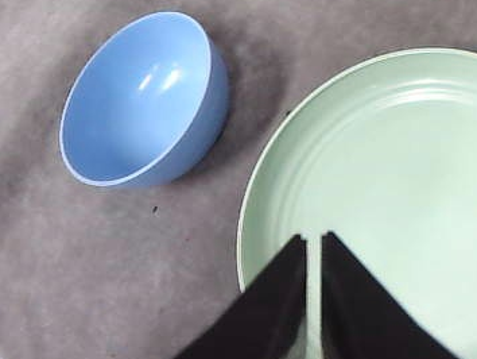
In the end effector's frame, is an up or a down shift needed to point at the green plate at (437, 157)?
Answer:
down
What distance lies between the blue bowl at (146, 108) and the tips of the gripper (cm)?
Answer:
39 cm
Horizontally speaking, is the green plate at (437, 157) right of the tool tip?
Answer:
yep
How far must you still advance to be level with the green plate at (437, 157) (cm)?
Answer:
21 cm
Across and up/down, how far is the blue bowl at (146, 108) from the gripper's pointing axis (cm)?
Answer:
13 cm to the left, then 10 cm down
